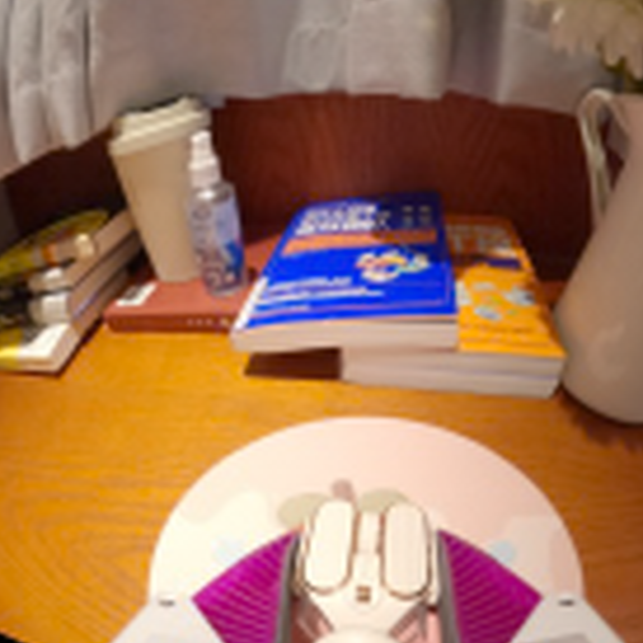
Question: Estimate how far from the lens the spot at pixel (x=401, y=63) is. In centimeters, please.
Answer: 20.6 centimeters.

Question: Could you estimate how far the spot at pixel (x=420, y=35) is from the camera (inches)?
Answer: 7.4 inches.

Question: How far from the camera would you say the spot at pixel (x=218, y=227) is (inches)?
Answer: 12.6 inches.

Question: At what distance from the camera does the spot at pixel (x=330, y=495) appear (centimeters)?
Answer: 22.3 centimeters.

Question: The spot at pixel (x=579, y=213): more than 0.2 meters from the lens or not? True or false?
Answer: True.

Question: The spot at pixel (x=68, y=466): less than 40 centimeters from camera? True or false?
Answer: True.

